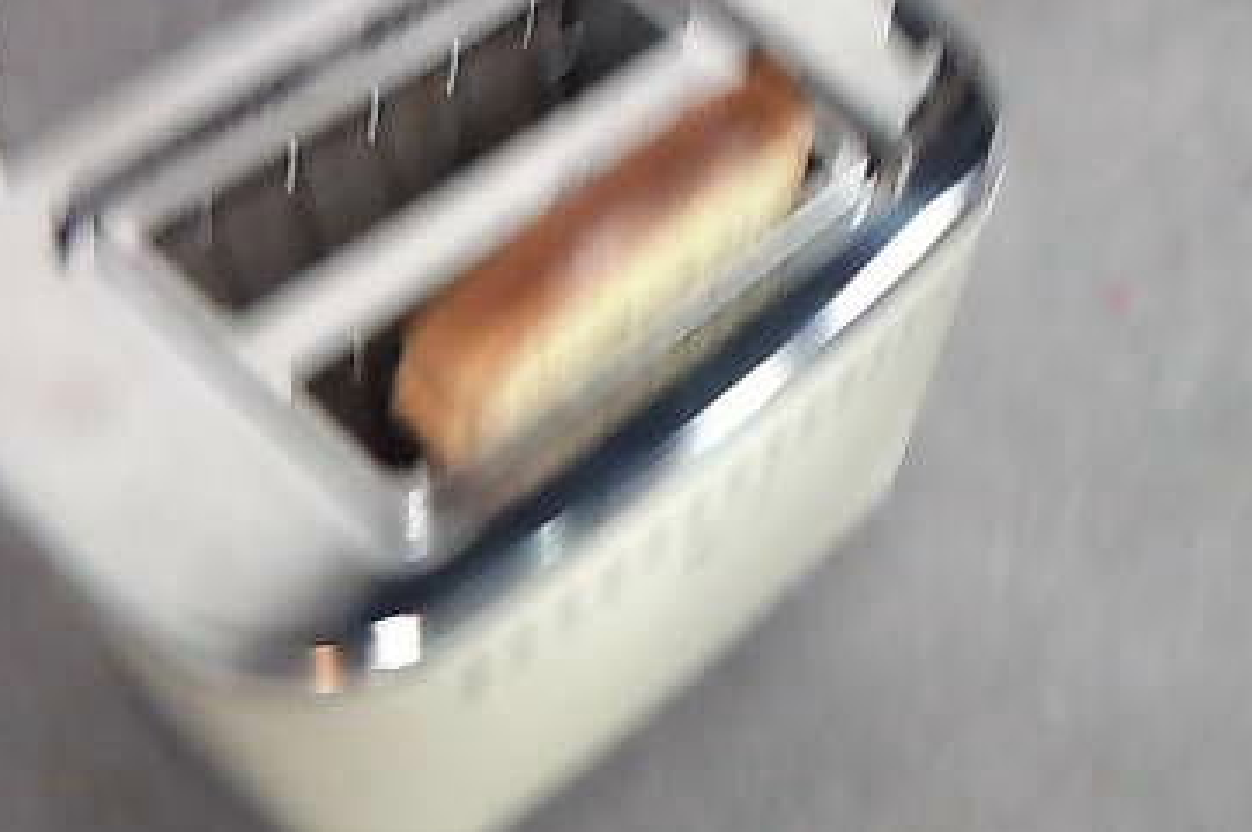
[INFO] the bread_width (centimeters): 3.5
[INFO] real distance the toaster at (157, 310) to the bread at (573, 292) (centimeters): 9.0
